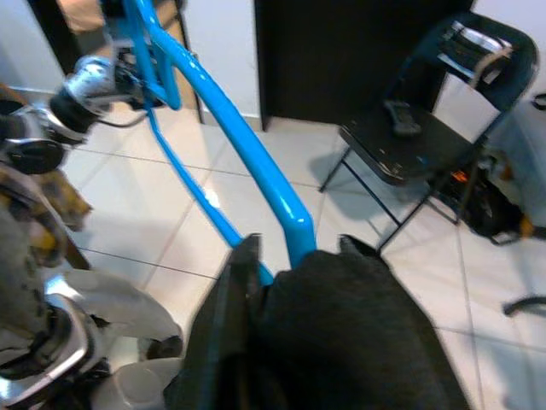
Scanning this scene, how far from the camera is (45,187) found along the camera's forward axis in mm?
932

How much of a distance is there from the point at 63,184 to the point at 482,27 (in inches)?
51.73

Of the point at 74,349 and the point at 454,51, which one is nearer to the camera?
the point at 74,349

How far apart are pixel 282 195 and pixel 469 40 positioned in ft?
3.98

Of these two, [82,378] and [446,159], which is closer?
[82,378]

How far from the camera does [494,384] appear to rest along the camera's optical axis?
3.330 ft

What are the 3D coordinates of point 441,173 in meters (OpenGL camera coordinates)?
(0.543, 0.083, -1.111)

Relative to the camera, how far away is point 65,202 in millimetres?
994

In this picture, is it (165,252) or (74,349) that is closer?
(74,349)

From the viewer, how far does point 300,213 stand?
94 millimetres

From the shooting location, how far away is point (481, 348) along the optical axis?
108.1cm

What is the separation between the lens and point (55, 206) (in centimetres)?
97.8

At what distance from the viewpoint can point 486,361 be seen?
1056 millimetres

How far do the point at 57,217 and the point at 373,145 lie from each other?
38.63 inches

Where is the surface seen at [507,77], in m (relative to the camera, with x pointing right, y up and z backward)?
(0.676, 0.352, -0.994)

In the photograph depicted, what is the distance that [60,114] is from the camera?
43.6 cm

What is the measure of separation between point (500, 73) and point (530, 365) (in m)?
0.88
